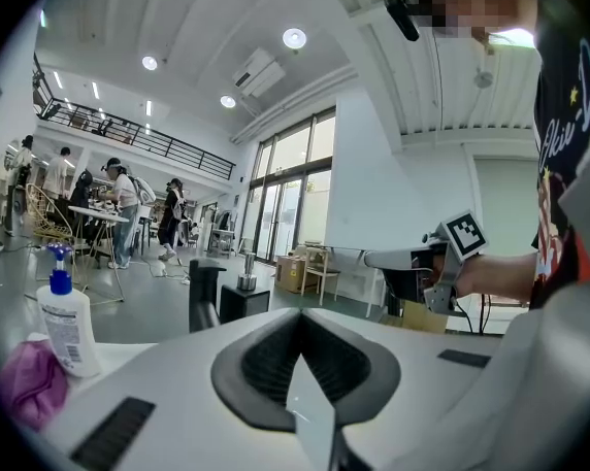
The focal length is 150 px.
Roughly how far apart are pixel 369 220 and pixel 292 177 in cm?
246.5

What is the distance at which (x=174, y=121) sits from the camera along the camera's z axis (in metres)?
3.698

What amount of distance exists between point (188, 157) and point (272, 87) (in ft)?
11.744

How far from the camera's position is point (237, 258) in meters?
4.514

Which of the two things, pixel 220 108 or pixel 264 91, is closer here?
pixel 264 91

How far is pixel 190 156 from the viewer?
14.315 feet

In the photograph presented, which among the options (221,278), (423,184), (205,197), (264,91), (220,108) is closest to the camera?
(423,184)

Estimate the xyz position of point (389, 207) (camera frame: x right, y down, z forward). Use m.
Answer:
(1.384, -0.400, 2.039)

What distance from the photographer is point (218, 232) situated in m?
4.223

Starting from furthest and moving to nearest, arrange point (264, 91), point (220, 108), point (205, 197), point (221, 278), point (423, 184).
point (205, 197) → point (220, 108) → point (264, 91) → point (221, 278) → point (423, 184)

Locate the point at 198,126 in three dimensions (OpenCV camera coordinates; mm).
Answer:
(-3500, -3865, 4333)

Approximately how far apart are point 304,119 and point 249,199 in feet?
10.443

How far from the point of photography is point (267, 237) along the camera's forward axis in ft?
14.058

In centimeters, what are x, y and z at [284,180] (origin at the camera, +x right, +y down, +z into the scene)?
(-30.5, -150.9, 412.6)

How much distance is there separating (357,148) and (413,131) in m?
1.005

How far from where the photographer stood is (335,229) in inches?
102.16

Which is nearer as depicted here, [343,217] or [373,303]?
[373,303]

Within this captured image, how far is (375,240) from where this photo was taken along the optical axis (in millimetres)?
2121

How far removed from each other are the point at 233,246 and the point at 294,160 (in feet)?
10.860

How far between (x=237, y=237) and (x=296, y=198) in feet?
8.262

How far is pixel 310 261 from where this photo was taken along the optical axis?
2.388 m

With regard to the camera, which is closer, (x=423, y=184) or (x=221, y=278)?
(x=423, y=184)

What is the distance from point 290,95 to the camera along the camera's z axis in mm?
3306
